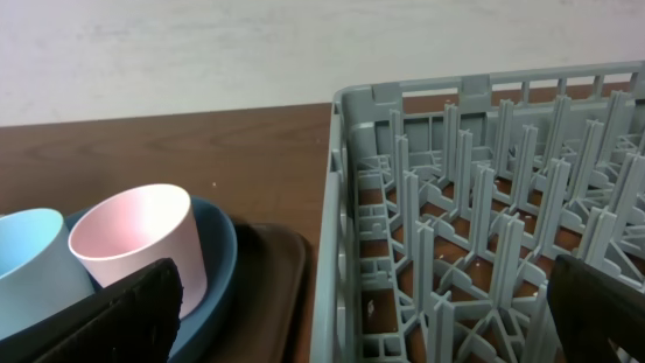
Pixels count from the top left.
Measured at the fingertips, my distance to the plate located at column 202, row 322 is 17.8 cm.
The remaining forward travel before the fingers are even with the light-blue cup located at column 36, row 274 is 10.4 cm.
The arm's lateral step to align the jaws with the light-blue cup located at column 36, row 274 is 19.6 cm to the left.
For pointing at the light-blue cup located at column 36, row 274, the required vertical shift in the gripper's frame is down.
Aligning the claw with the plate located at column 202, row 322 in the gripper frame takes 9.4 cm to the left and 11.9 cm down.
